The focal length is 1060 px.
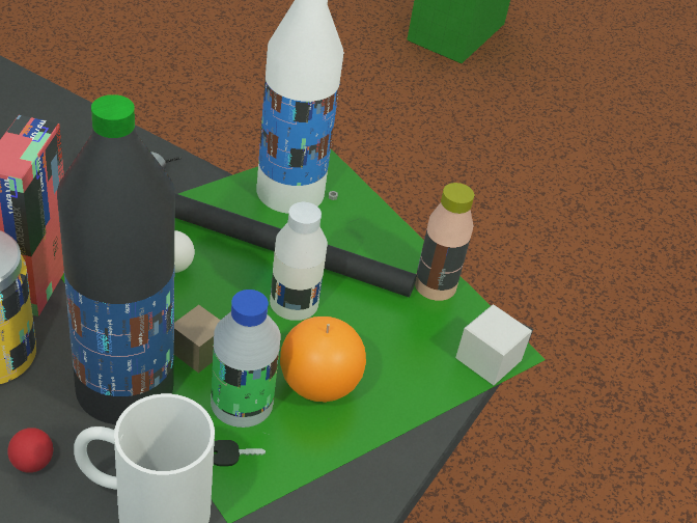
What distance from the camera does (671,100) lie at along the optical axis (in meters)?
2.76

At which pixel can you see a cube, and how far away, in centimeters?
(195, 337), 95.8 centimeters

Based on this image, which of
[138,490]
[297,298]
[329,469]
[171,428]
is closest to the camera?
[138,490]

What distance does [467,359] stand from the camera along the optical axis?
3.335 feet

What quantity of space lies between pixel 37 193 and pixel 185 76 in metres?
1.71

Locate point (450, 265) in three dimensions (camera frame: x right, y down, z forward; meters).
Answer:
(0.101, 0.004, 1.048)

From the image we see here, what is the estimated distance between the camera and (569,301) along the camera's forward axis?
2174mm

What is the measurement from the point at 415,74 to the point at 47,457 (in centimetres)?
199.3

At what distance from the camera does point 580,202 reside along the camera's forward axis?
2409 mm

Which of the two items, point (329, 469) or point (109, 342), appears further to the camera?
point (329, 469)

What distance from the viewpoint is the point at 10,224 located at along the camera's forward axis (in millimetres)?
923

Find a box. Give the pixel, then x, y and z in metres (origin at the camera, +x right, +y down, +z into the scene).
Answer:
[28,199], at (-0.278, -0.054, 0.908)

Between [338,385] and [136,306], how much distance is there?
20.4cm

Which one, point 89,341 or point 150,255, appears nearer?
point 150,255

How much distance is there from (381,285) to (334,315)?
0.198 ft

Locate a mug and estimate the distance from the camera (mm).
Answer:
[157, 447], 863 mm

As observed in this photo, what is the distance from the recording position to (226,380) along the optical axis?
35.40 inches

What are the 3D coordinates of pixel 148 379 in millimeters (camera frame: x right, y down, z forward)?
(-170, 100, 895)

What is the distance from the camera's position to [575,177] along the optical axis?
247.3 cm

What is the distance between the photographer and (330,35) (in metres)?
1.02
